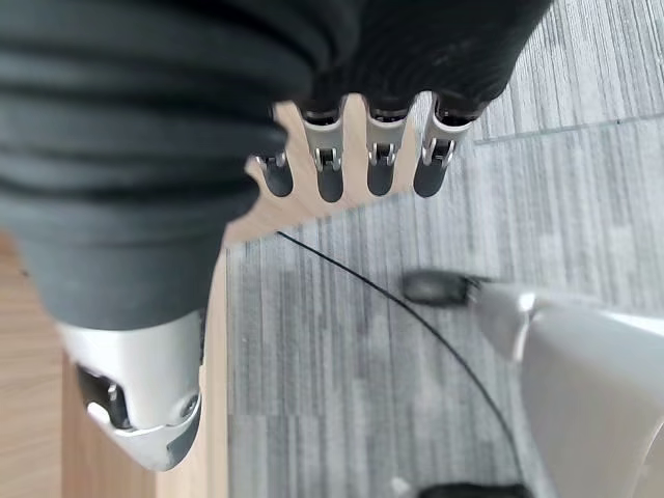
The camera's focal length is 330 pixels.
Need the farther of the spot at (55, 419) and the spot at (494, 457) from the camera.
the spot at (55, 419)
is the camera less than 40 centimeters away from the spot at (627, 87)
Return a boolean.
false
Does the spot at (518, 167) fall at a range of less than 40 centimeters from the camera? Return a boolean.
false
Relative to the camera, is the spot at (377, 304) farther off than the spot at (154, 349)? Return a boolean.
true
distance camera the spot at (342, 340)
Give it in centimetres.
roughly 61.0 centimeters
